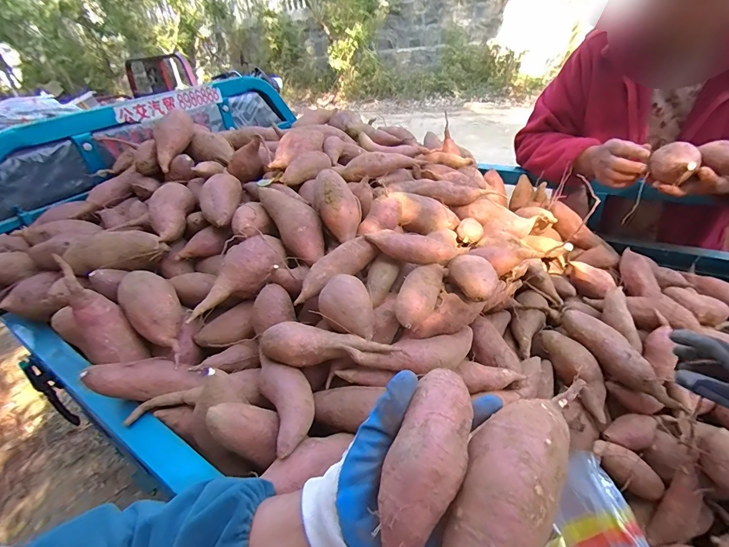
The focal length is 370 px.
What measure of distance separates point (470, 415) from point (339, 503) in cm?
11.9

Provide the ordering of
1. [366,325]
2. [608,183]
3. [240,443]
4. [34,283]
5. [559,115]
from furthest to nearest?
1. [559,115]
2. [608,183]
3. [34,283]
4. [366,325]
5. [240,443]

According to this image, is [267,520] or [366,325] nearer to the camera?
[267,520]

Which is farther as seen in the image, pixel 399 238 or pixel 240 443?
pixel 399 238

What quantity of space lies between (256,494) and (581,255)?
2.518 feet

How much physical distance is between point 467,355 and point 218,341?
0.357 metres

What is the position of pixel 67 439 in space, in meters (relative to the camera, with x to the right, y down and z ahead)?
(-1.408, 0.788, 1.733)

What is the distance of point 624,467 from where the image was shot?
1.630ft

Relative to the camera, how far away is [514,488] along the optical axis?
0.770ft

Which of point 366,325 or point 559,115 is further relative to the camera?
point 559,115

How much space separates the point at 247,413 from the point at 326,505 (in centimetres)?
13.9

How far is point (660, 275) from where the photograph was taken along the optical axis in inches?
27.53

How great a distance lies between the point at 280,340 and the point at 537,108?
89.0 centimetres

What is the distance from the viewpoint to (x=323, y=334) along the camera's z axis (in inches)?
17.57

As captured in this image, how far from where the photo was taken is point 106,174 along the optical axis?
0.837 m

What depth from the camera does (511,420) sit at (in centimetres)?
27.6

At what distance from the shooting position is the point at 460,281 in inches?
18.59

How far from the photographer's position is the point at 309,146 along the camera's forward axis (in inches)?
28.48

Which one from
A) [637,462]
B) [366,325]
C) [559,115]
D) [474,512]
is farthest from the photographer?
[559,115]

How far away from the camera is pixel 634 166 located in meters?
0.685

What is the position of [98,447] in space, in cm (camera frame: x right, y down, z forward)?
(-124.8, 81.8, 171.8)

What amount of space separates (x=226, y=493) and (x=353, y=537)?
0.104 meters

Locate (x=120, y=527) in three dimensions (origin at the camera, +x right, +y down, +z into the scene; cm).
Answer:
(-18.4, 19.1, 27.6)
